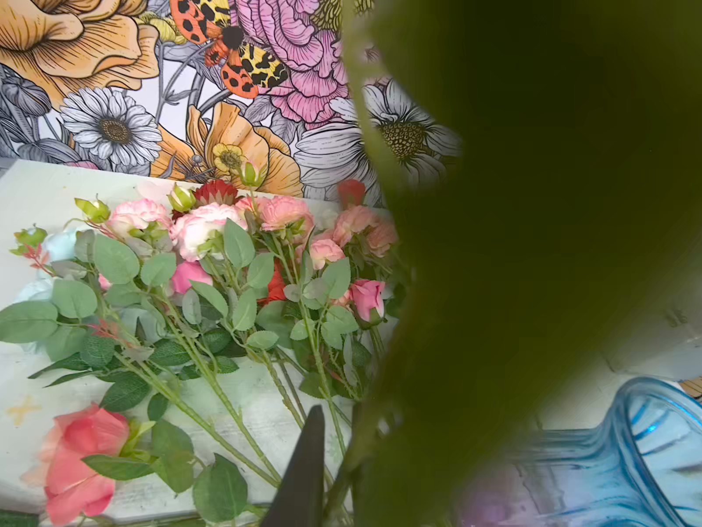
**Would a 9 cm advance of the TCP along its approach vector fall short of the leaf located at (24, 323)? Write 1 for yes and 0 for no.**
1

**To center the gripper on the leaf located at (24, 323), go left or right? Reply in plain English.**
Left!

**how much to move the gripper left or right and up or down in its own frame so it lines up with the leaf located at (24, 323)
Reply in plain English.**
It's 28.2 cm left and 8.1 cm down.

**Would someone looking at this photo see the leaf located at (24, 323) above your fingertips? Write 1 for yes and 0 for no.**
1.

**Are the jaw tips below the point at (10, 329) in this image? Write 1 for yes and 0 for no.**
1.

